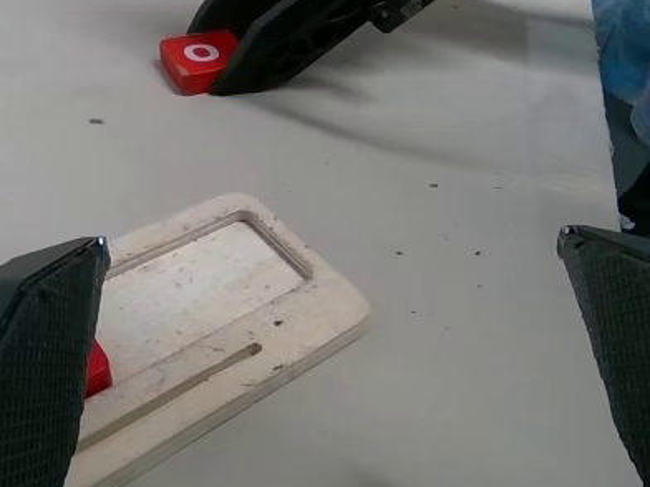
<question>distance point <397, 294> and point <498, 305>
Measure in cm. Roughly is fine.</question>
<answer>~3 centimeters</answer>
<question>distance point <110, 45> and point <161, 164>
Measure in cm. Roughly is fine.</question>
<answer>~9 centimeters</answer>
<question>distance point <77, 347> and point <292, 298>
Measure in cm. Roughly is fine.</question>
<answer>~9 centimeters</answer>
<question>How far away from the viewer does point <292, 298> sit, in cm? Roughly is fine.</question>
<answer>~17 centimeters</answer>
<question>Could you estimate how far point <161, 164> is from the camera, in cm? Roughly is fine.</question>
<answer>~21 centimeters</answer>
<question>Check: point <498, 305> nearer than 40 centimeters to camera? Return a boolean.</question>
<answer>true</answer>
